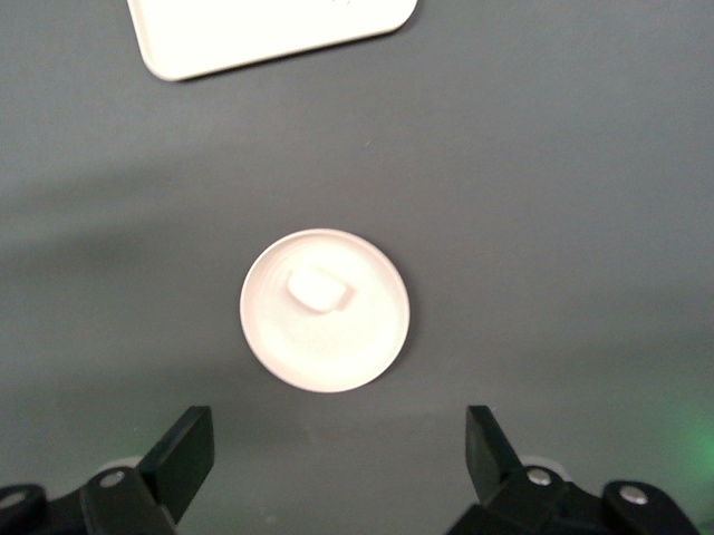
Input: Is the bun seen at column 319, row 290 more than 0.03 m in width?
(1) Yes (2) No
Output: (1)
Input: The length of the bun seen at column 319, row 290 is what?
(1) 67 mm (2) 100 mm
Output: (1)
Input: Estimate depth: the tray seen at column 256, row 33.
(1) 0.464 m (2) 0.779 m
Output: (1)
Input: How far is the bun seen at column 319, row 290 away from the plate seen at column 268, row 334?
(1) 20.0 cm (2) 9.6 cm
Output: (2)
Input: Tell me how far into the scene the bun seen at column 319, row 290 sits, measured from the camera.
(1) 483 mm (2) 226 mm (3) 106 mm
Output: (1)
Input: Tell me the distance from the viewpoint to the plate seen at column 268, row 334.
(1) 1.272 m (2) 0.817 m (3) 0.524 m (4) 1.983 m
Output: (3)
